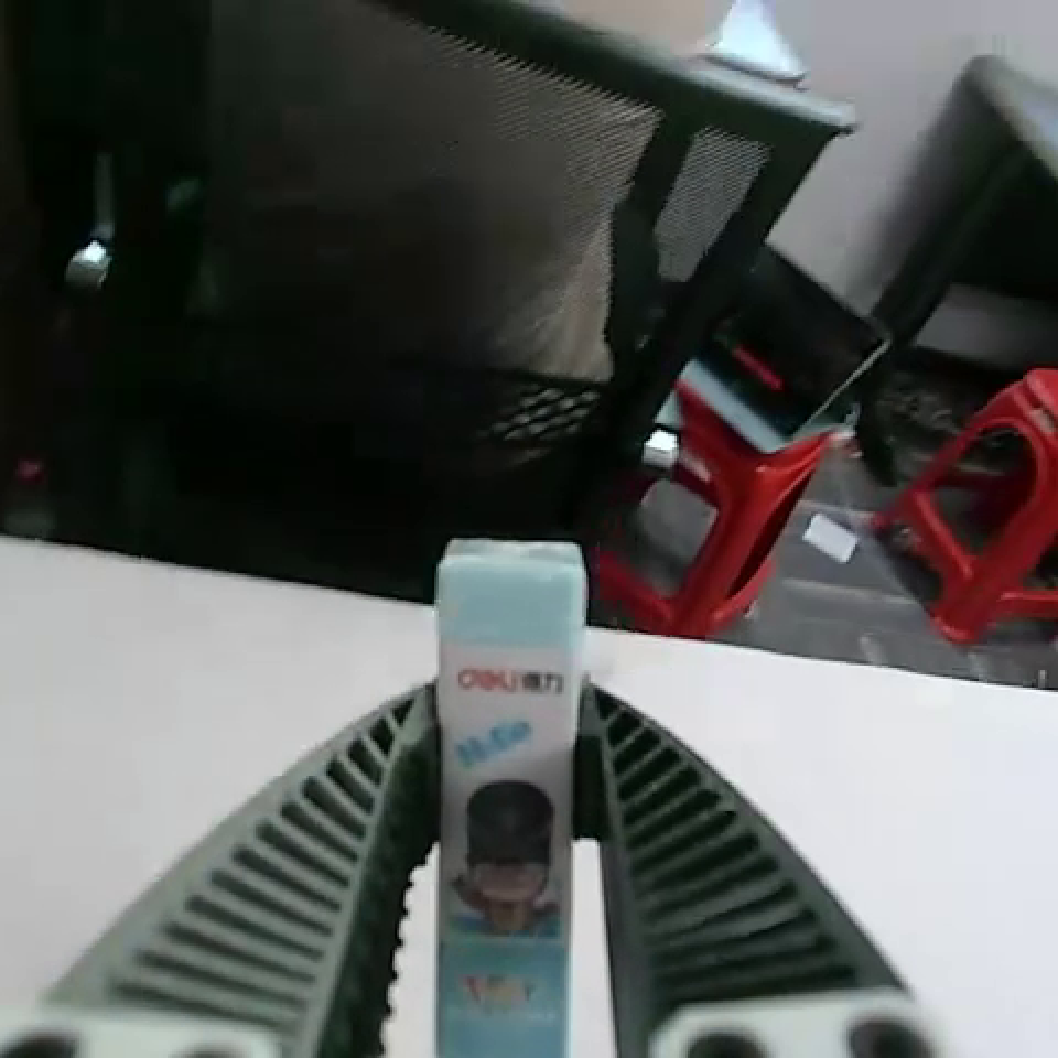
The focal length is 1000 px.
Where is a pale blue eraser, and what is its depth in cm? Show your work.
Location: (510, 640)
Edge pixels: (439, 799), (571, 799)
Span in the image = 571 - 439 = 132 px
Physical span ≈ 1.6 cm
Depth = focal length · physical span / span in the image = 1000 · 1.6 / 132 = 12.1 cm
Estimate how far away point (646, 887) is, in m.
0.096
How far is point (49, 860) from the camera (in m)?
0.387
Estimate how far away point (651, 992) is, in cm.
8.4
